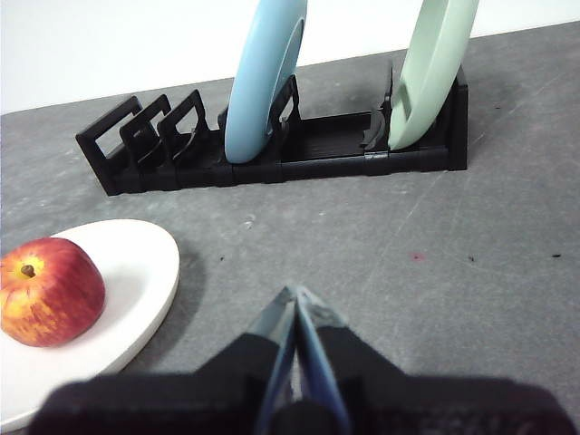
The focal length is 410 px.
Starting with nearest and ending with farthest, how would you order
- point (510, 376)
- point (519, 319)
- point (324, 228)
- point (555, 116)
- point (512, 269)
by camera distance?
1. point (510, 376)
2. point (519, 319)
3. point (512, 269)
4. point (324, 228)
5. point (555, 116)

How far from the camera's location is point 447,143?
376mm

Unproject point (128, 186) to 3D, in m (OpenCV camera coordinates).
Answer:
(-0.197, -0.035, 0.477)

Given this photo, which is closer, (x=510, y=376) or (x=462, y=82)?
(x=510, y=376)

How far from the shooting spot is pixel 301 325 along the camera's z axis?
0.109 m

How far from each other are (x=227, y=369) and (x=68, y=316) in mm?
246

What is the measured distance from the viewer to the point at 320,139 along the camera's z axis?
1.607ft

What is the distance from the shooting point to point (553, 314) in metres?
0.240

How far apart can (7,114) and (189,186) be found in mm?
745

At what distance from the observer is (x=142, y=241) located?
35.9 centimetres

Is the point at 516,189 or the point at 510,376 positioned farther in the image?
the point at 516,189

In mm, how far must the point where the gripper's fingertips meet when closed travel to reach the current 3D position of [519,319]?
174

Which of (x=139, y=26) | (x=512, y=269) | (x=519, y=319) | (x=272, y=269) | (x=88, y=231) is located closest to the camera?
(x=519, y=319)

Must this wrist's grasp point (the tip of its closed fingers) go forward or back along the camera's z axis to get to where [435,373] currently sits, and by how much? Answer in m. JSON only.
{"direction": "forward", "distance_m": 0.093}

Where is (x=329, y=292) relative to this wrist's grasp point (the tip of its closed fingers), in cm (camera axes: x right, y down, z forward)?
(2.3, 2.9, 15.7)

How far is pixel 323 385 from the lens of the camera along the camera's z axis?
85 mm

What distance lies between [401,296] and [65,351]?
0.787ft

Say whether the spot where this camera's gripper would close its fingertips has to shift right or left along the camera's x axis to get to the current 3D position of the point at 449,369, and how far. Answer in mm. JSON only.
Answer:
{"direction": "right", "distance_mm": 84}

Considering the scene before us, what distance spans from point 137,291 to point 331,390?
0.946ft

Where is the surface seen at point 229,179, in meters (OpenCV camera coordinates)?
(-0.073, -0.039, 0.442)

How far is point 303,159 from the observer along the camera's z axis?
425mm

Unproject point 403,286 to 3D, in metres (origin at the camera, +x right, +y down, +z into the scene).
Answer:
(0.073, 0.049, 0.281)

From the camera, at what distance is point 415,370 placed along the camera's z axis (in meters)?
0.230

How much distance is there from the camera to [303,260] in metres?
0.325

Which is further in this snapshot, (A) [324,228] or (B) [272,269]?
(A) [324,228]

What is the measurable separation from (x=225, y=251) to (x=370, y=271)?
0.130 m

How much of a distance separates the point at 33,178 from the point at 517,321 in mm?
623
